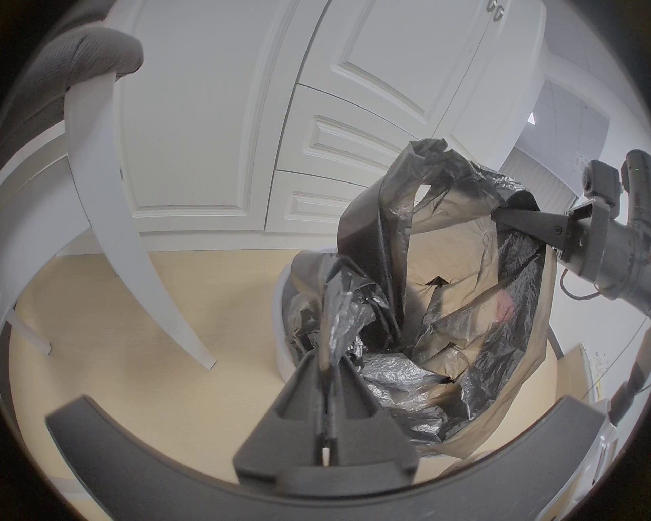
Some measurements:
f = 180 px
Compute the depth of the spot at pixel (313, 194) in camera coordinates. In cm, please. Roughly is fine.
approximately 44 centimetres
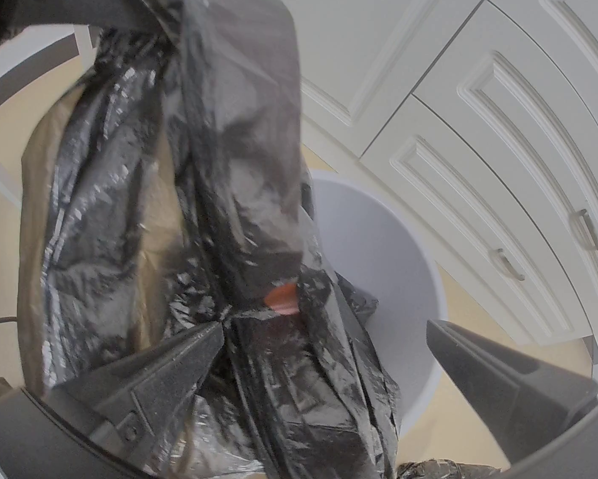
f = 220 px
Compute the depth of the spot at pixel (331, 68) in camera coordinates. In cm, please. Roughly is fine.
approximately 32 centimetres
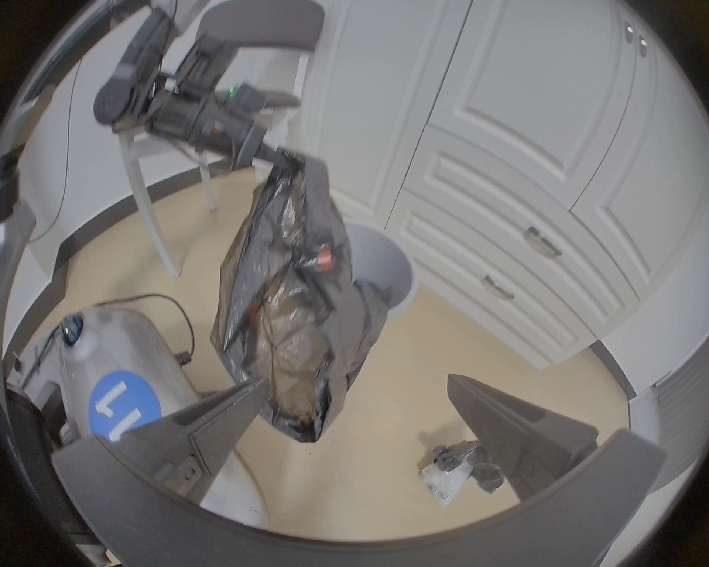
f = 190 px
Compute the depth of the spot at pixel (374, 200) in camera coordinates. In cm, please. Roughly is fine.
approximately 58 centimetres
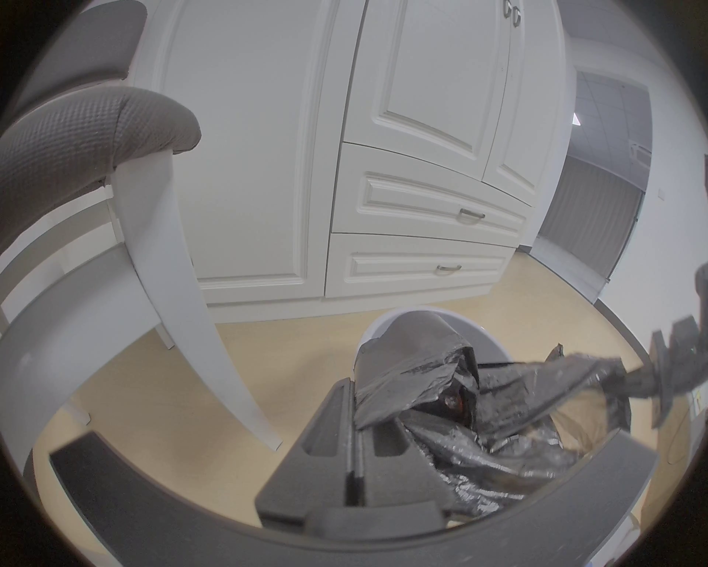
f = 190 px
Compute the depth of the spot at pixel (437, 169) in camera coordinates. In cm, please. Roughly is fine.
approximately 38 centimetres
